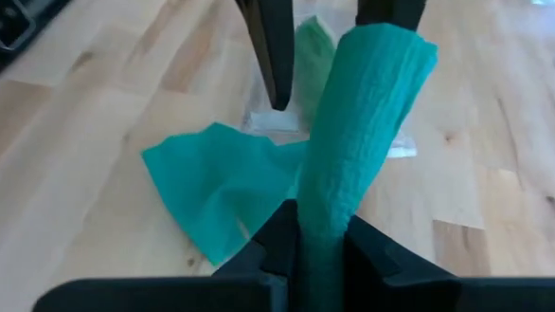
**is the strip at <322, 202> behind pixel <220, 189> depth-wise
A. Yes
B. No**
B

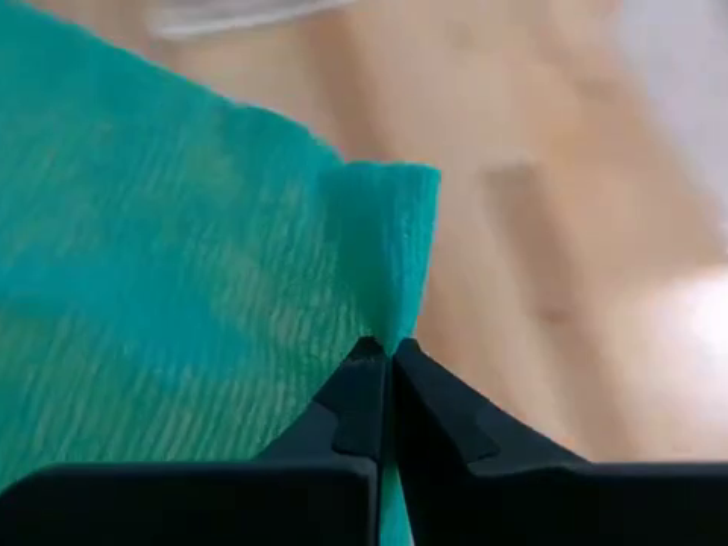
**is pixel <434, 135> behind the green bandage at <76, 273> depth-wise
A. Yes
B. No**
A

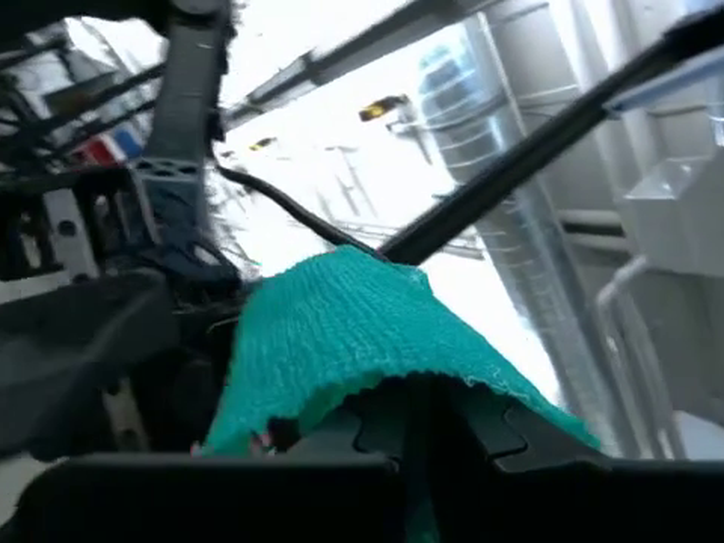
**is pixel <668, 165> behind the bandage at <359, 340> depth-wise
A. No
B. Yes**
B

